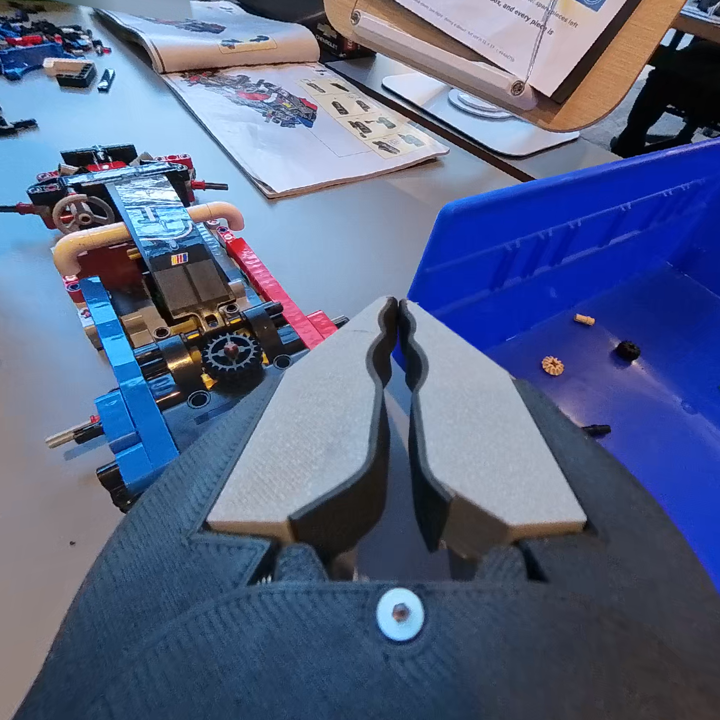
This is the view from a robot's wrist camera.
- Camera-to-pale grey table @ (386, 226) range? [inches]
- approximately 11.9 inches
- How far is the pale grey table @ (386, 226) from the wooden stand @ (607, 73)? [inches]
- approximately 8.8 inches
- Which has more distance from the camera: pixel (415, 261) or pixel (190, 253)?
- pixel (415, 261)
